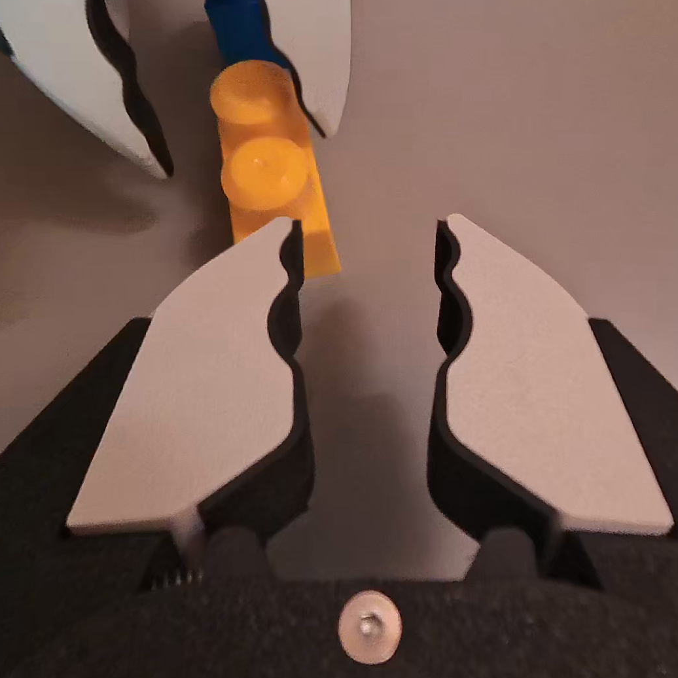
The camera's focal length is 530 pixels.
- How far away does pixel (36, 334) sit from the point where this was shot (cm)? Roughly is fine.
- approximately 21 cm
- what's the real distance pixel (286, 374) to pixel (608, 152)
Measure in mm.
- approximately 188 mm
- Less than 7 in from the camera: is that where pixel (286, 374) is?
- yes
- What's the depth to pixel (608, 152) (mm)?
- approximately 202 mm
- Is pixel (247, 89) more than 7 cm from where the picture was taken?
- yes
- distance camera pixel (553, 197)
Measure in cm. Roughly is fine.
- approximately 20 cm
